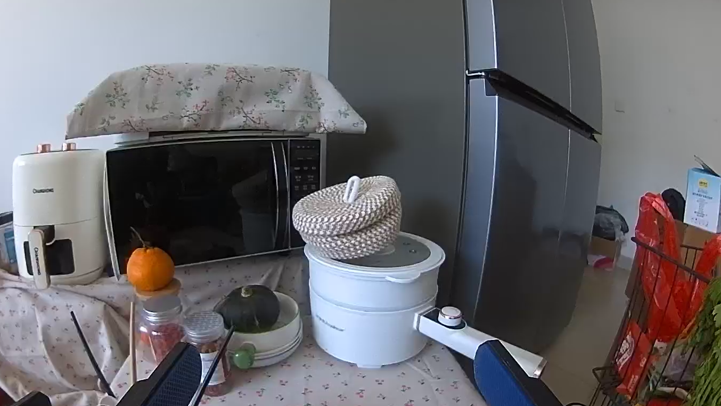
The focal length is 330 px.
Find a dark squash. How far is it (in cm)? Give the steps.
Pixel: (250, 309)
Edge pixels: (247, 285), (247, 332)
Apparent span = 332 - 285 = 47 px
Physical span ≈ 7.7 cm
Distance from the camera = focal length · physical span / apparent span = 330 · 7.7 / 47 = 54.1 cm
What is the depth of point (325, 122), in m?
0.637
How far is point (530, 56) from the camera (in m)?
0.518
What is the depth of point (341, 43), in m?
0.853
